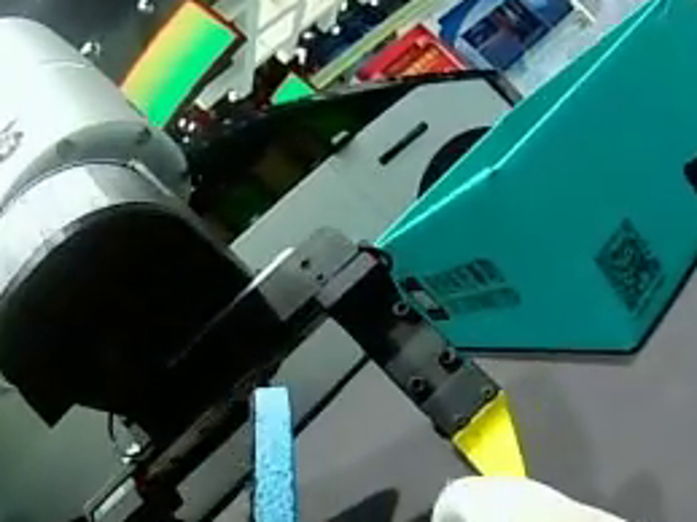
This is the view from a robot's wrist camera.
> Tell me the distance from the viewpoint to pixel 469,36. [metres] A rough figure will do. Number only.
7.1
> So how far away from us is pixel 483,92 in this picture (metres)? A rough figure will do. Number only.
3.0
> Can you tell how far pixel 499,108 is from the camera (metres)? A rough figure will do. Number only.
3.0
